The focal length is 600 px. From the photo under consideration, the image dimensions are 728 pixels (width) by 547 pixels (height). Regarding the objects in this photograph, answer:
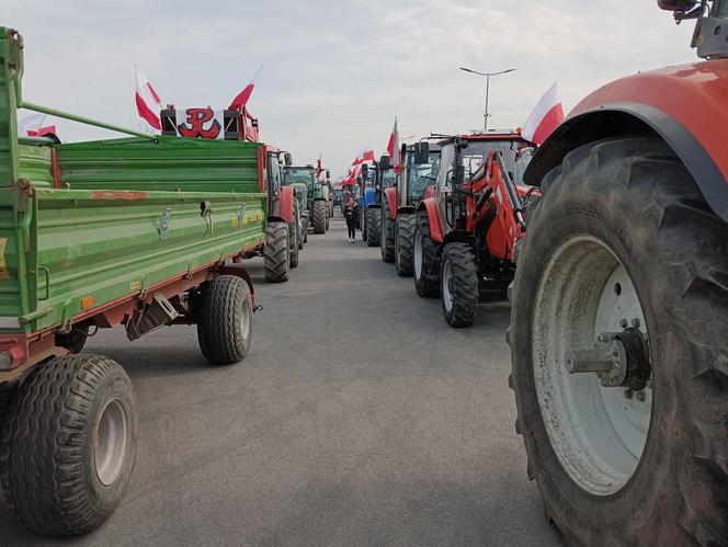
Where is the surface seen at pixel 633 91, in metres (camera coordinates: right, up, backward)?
(0.85, 0.57, -1.89)

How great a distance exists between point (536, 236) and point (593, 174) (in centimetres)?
43

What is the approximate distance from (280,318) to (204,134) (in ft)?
15.1

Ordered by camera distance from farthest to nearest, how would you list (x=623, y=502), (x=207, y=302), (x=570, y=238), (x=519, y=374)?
(x=207, y=302) → (x=519, y=374) → (x=570, y=238) → (x=623, y=502)

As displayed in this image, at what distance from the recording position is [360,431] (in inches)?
151

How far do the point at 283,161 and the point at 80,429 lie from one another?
9941 millimetres

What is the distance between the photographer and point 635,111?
1.78 m

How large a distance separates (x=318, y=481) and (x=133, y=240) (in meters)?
1.62

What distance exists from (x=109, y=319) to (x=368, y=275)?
25.6 feet

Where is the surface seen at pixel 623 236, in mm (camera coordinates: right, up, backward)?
(733, 105, -1702)

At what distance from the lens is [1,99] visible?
2293 mm

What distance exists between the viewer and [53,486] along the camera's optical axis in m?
2.52

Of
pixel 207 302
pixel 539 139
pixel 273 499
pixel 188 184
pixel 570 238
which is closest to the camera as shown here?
pixel 570 238

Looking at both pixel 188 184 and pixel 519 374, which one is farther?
pixel 188 184

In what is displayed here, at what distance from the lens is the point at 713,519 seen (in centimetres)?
136

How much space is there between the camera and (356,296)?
863 cm

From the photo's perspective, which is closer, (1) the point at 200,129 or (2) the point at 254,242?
(2) the point at 254,242

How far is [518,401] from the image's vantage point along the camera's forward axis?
8.37 ft

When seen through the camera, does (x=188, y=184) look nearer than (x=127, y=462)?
No

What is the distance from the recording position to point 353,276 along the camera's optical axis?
10.7 metres

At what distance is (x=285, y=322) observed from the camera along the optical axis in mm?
7004

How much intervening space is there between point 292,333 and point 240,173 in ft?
5.89

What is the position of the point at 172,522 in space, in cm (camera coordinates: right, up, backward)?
(-90, -118, -284)
